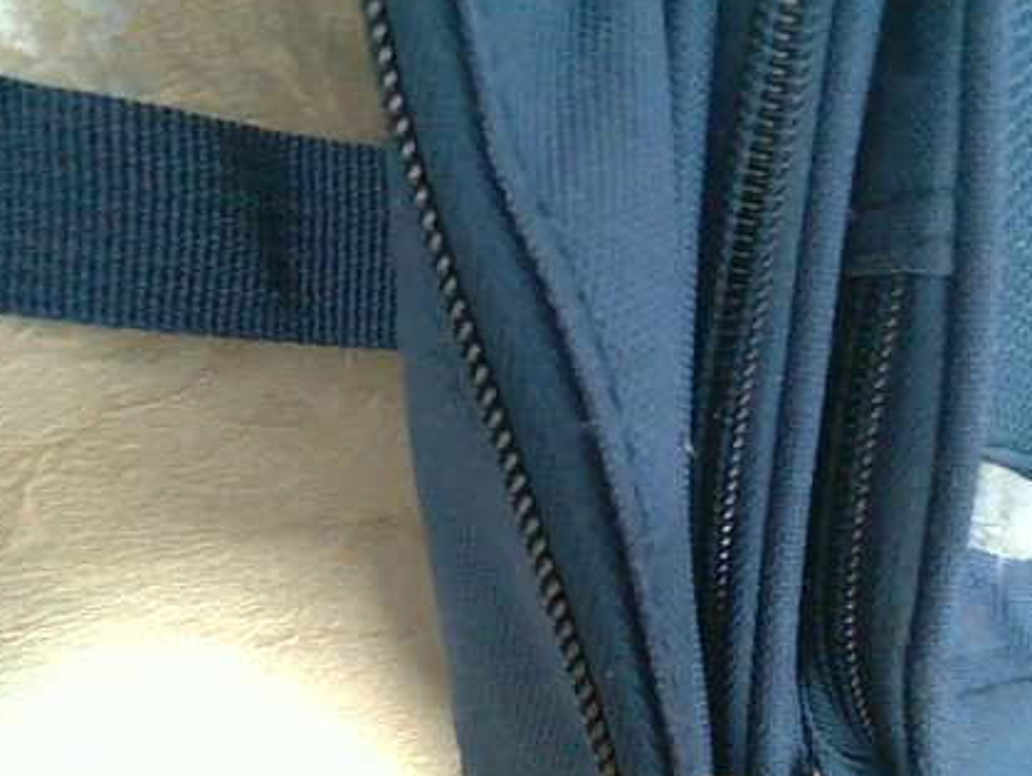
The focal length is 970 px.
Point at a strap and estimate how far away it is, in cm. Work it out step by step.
Position in the image: (30, 201)
Endpoints: (118, 324), (138, 105)
Size in pixels = √((138 − 118)² + (324 − 105)²) = 220 px
Physical size ≈ 2.5 cm
Depth = focal length × physical size / size in pixels = 970 × 2.5 / 220 = 11.0 cm
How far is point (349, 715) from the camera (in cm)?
14.1
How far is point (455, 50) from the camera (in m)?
0.072
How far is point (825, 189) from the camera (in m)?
0.107
